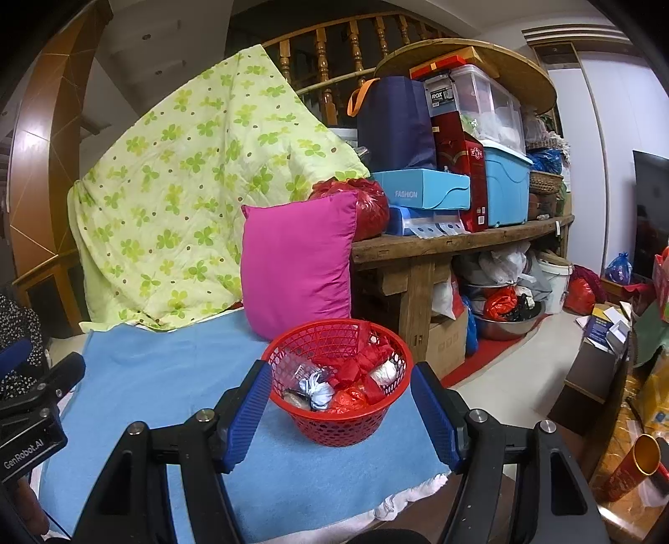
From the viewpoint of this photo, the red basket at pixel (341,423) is 31.4 cm away.
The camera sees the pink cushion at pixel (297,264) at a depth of 53.2 cm.
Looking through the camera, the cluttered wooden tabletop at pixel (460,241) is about 70.0 cm away.
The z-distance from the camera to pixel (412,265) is 68.3 cm.
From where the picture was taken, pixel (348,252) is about 51.0 cm away.
